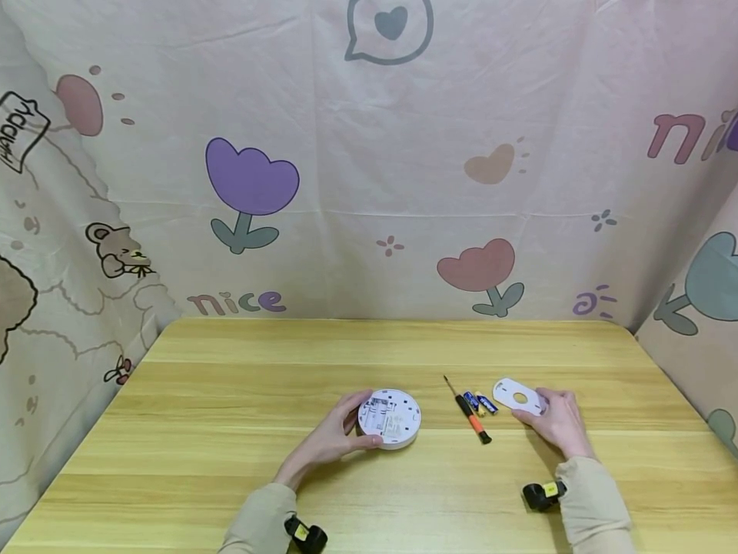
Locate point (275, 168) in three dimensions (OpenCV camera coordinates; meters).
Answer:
(-0.143, -0.185, 0.547)

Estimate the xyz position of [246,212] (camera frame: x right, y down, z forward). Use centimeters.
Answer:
(-20.5, -12.0, 59.9)

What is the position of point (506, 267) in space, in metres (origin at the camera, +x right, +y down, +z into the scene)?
(0.269, -0.021, 0.692)

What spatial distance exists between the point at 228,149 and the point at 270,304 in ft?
1.185

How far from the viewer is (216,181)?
0.565 metres

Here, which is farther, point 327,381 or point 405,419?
point 327,381

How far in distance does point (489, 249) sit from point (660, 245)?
300mm

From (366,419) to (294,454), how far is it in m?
0.130

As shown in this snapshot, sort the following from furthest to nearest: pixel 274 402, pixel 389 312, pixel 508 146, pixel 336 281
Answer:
pixel 389 312 > pixel 336 281 > pixel 274 402 > pixel 508 146

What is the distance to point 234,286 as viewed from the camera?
2.395ft

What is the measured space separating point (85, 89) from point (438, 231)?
1.775 feet

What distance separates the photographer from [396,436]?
20.84 inches

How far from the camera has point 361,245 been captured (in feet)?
2.120

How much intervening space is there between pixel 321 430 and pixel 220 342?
0.348 m

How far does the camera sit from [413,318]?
79.4 centimetres

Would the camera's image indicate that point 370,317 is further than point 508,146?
Yes

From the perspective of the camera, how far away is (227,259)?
674 millimetres

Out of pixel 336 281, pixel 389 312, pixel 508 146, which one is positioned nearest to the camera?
pixel 508 146

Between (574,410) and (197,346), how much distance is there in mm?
684

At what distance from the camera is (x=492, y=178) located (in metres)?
0.566

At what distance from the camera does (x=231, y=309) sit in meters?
0.776

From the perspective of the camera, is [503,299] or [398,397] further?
[503,299]

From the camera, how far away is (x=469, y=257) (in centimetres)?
67.4
